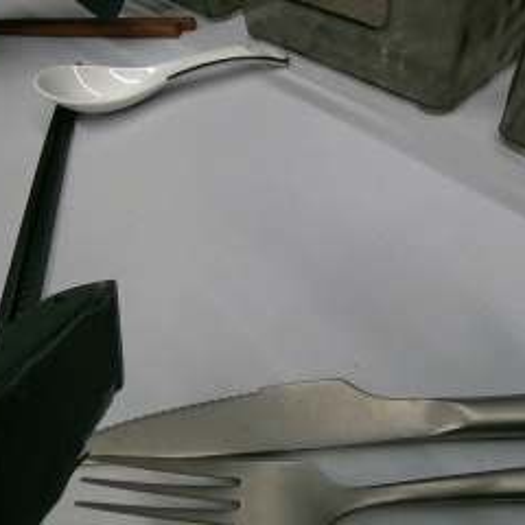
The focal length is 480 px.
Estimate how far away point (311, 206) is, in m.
0.195
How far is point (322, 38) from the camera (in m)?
0.248
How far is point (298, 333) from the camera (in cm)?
15.8
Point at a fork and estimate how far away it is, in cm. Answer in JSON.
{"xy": [278, 493], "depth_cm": 12.6}
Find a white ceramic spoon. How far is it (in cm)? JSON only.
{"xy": [88, 88], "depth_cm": 25.6}
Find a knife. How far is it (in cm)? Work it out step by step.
Pixel: (311, 414)
Endpoints: (337, 378), (341, 444)
Size in the image = √((341 − 337)² + (444 − 378)²) = 66 px
Actual size ≈ 1.9 cm
Depth = focal length × actual size / size in the image = 480 × 1.9 / 66 = 13.8 cm
